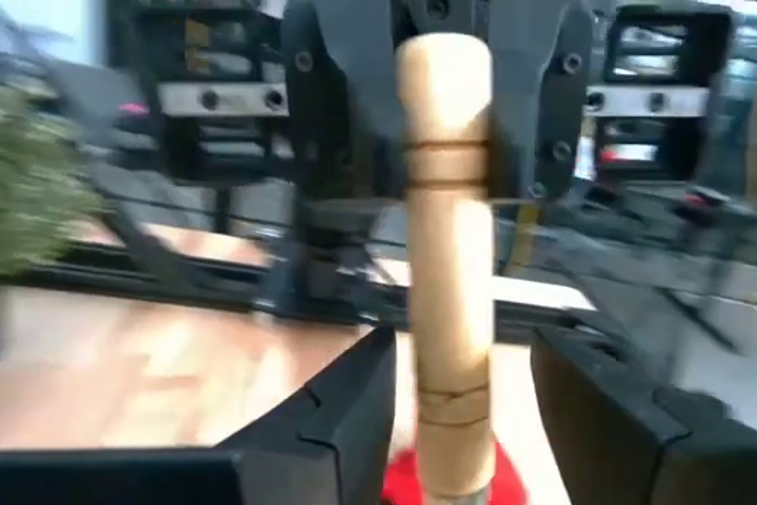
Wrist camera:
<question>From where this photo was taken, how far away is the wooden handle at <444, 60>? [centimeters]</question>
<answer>around 8.9 centimeters</answer>
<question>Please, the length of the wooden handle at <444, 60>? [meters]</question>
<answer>around 0.099 meters</answer>
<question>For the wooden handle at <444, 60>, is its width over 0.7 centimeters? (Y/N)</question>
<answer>Y</answer>
